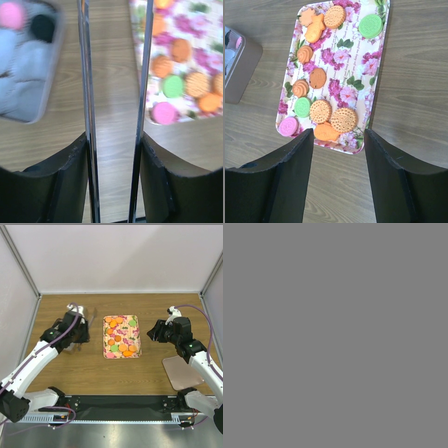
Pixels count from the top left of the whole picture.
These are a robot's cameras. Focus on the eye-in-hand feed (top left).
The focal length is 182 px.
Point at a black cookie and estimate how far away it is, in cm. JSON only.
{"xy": [42, 27], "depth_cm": 29.0}
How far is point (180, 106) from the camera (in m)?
0.356
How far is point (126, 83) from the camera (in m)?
0.339
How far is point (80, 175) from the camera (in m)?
0.100
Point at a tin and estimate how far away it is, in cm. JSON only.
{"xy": [52, 69], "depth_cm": 31.6}
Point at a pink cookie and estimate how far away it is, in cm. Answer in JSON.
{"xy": [9, 14], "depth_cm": 27.8}
